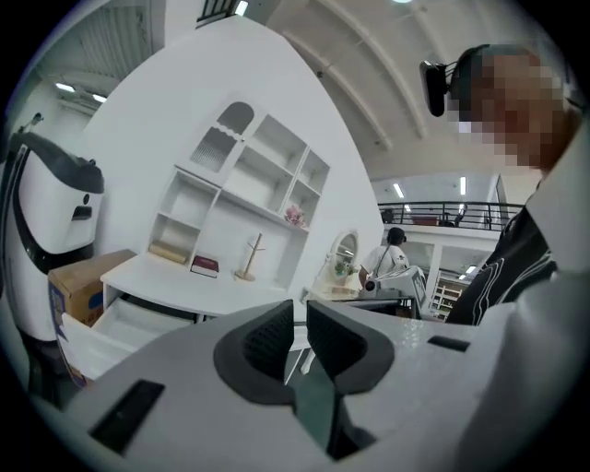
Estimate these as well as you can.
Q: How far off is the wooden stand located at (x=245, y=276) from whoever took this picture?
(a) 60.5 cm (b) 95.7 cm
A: (b) 95.7 cm
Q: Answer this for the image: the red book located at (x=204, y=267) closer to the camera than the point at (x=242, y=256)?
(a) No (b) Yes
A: (b) Yes
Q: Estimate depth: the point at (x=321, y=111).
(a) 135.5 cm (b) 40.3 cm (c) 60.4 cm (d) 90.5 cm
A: (a) 135.5 cm
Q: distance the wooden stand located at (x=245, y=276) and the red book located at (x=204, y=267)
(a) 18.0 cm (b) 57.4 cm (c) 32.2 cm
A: (c) 32.2 cm
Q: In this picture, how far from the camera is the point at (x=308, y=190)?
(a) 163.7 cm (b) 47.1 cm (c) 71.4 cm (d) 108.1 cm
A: (d) 108.1 cm
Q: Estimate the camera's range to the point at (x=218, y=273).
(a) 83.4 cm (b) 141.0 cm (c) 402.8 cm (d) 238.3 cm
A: (a) 83.4 cm
